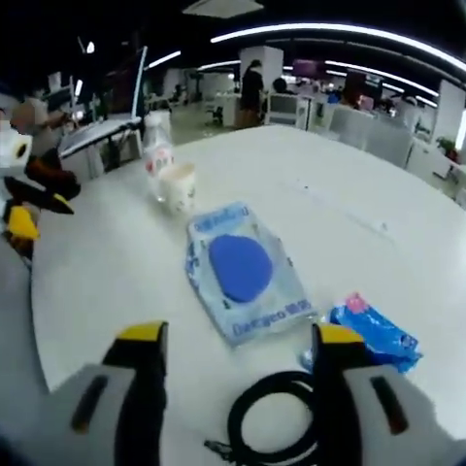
Of the cup near (176, 179) and the wipes pack near (243, 277), the camera is farther from the cup.
The breadth of the wipes pack near (243, 277) is about 12.8 cm.
